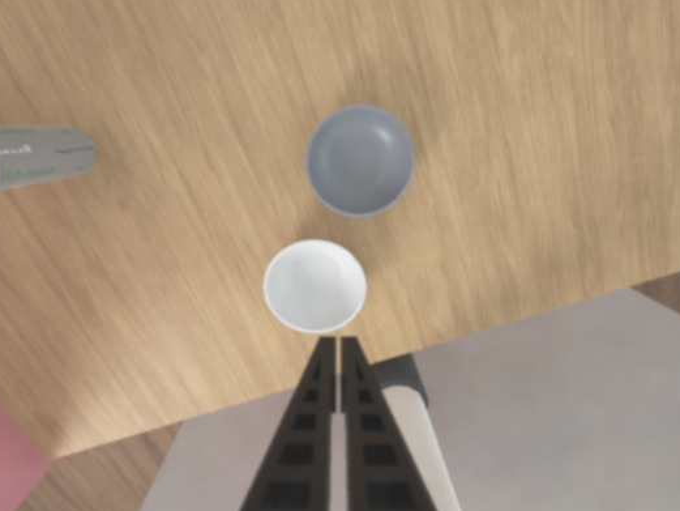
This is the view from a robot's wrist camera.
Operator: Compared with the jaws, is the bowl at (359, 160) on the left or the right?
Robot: It's right for the bowl at (359, 160).
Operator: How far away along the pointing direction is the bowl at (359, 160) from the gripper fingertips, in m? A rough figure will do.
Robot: 0.31 meters.
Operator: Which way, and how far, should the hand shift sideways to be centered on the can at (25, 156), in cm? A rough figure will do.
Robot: Close to 27 centimeters left.
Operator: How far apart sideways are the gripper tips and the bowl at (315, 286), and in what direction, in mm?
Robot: 28 millimeters left to line up with the bowl at (315, 286).
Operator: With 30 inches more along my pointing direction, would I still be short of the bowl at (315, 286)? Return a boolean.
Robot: false
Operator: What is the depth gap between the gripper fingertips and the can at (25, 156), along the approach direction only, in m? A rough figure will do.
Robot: 0.22 meters forward.
